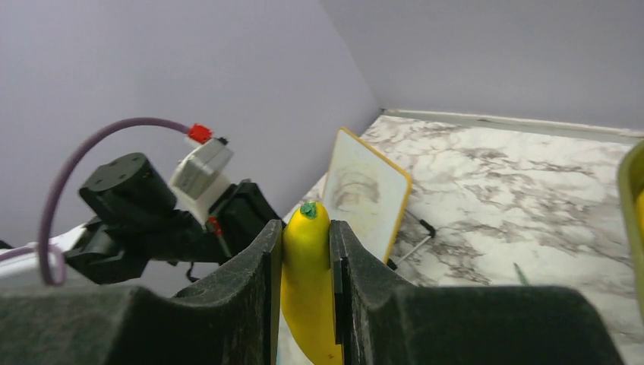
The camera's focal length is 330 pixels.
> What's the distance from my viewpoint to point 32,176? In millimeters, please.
about 625 mm
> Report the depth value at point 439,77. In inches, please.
about 30.6 in
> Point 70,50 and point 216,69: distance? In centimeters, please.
about 27.3 cm
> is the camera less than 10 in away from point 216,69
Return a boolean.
false
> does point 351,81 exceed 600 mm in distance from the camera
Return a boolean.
true
